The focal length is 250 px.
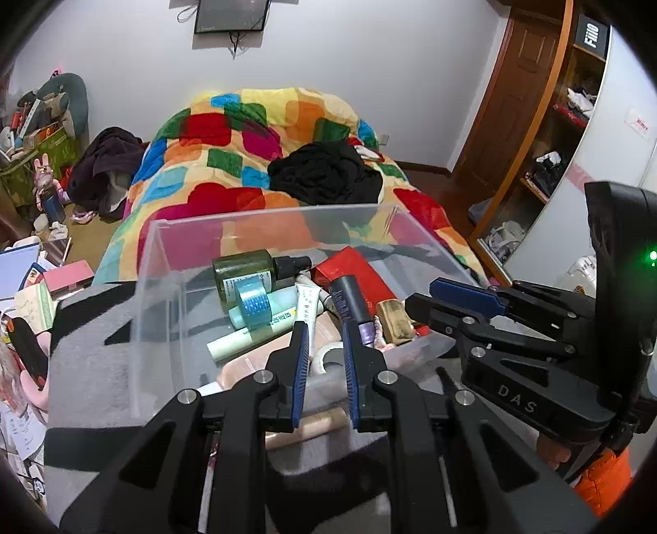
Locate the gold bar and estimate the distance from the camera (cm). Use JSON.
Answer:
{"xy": [393, 316], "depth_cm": 20.7}

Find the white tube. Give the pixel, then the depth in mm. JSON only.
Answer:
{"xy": [306, 306], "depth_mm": 212}

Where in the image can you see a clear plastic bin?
(164,262)

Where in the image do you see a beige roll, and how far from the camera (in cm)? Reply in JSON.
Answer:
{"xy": [312, 422], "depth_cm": 14.4}

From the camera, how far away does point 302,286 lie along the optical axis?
22.9cm

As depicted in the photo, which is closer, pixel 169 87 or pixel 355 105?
pixel 169 87

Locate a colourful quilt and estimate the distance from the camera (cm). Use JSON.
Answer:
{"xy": [263, 135], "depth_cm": 68.0}

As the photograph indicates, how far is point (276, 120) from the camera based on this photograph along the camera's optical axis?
27.59 inches

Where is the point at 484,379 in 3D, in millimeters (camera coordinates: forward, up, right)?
(81, -47, 63)

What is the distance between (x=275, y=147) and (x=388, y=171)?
36.4cm

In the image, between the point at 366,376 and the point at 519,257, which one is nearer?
the point at 366,376

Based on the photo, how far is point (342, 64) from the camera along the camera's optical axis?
1.270 meters

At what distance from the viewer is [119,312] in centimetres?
17.8

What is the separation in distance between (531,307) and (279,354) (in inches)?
6.10

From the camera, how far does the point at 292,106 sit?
27.50 inches

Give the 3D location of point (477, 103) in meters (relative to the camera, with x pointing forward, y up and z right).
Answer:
(1.644, 1.470, 1.351)

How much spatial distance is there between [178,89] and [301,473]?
174.6cm

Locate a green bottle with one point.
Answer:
(246,272)

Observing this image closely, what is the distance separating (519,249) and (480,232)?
290mm

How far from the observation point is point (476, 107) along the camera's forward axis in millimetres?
1680

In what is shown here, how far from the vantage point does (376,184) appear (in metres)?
0.659

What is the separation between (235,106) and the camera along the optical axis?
25.11 inches

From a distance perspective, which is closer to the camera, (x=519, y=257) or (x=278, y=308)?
(x=278, y=308)
